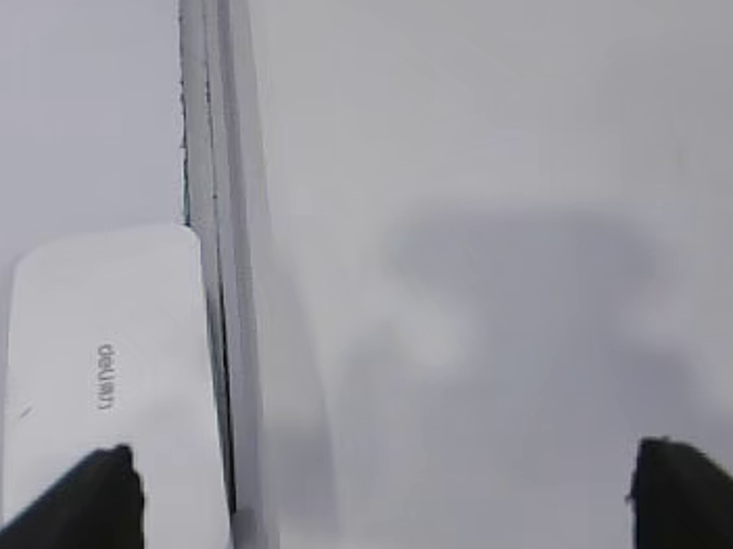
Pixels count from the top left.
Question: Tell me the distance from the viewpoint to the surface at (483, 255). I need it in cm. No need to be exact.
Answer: 39 centimeters

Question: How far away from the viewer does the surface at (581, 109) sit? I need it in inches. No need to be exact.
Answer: 17 inches

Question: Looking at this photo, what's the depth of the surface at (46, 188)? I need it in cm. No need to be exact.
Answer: 40 centimeters

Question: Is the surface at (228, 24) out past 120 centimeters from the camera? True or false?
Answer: false

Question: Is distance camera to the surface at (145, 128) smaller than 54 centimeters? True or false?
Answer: true

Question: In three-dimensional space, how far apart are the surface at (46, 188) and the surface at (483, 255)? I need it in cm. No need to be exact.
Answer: 17 centimeters

